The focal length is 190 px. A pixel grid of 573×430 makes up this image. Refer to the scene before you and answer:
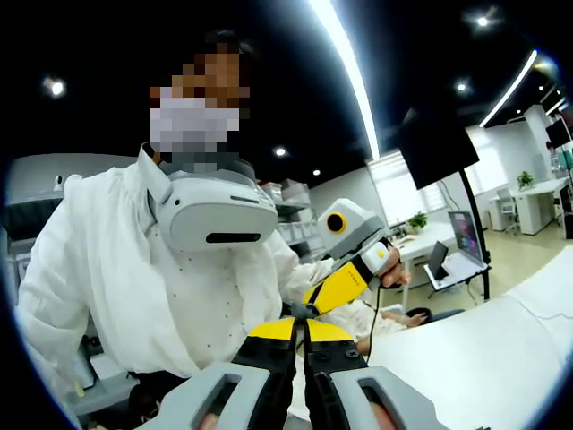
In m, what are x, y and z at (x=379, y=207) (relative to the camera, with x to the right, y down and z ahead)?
(2.014, -0.519, 4.276)

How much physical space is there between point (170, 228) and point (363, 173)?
4.836 m

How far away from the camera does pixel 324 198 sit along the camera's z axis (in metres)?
4.878

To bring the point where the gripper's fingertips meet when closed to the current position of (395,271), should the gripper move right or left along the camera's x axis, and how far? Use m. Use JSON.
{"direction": "right", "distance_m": 0.123}

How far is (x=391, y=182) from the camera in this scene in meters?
4.138

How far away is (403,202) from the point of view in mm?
4028

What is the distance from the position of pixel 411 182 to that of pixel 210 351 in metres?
4.884

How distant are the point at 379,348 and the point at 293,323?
24.54 inches

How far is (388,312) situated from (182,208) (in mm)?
1207

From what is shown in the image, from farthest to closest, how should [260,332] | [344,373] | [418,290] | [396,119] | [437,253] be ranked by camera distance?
[396,119], [418,290], [437,253], [260,332], [344,373]

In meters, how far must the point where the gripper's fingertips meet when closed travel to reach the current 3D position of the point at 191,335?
0.141

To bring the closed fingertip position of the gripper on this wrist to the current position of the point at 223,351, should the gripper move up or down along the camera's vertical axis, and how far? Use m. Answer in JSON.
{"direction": "down", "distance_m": 0.091}

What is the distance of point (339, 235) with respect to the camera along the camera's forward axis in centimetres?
23.7

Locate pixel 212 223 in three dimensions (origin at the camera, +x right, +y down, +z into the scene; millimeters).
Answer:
(-81, -5, 173)

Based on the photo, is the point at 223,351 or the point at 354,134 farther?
the point at 354,134

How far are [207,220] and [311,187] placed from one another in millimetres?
5039

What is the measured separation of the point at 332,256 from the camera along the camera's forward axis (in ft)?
0.825

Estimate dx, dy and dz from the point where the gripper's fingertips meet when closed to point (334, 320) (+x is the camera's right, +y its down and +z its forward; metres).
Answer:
(0.184, 0.385, 0.716)

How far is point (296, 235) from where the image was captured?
2458 mm

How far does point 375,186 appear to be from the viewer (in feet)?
14.072

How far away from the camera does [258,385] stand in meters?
0.045

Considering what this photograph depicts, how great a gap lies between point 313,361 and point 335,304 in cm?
8.0

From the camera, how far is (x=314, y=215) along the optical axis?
3425 mm

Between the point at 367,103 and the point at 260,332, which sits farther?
the point at 367,103

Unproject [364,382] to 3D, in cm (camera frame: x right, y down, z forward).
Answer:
(2.4, 5.3, 4.6)

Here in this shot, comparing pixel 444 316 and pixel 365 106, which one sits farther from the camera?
pixel 365 106

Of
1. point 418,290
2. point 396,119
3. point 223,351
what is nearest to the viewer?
point 223,351
